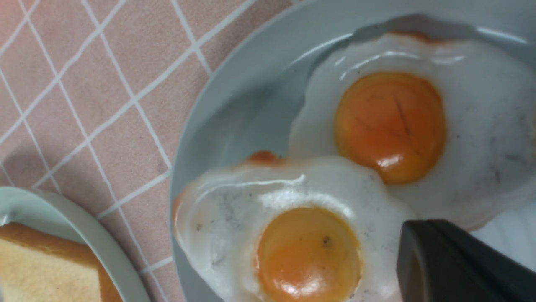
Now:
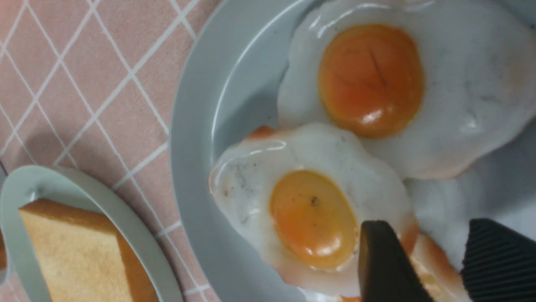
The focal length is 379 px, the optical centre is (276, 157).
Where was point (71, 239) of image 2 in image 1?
[44, 269]
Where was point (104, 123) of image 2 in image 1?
[96, 148]
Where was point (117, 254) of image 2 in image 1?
[95, 290]
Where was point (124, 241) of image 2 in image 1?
[106, 276]
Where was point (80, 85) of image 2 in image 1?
[75, 107]
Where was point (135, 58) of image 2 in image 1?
[140, 85]
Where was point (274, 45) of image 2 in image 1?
[293, 84]
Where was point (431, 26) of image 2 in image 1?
[459, 80]
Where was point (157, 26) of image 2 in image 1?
[168, 55]
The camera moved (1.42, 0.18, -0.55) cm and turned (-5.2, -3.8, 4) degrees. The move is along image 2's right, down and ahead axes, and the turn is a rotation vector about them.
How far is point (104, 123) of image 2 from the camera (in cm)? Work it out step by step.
Match in image 1: (96, 148)
Lens distortion: small
With the camera's turn undone = (96, 148) rotated by (5.2, 3.8, -4) degrees = (124, 126)
Shift in x = 124 - 104 = 20 px
Pixels from centre = 124 - 276 = -152 px
Depth = (focal length * move right - pixels from centre * move ahead) / shift = (379 * 1.42 - (-152) * (-0.55)) / 20 = (538.18 - 83.6) / 20 = 454.58 / 20 = 22.7 cm
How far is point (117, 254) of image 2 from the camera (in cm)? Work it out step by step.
Match in image 1: (95, 290)
Lens distortion: small
With the camera's turn undone = (95, 290) rotated by (5.2, 3.8, -4) degrees = (137, 260)
Shift in x = 137 - 117 = 20 px
Pixels from centre = 137 - 276 = -139 px
Depth = (focal length * move right - pixels from centre * move ahead) / shift = (379 * 1.42 - (-139) * (-0.55)) / 20 = (538.18 - 76.45) / 20 = 461.73 / 20 = 23.1 cm
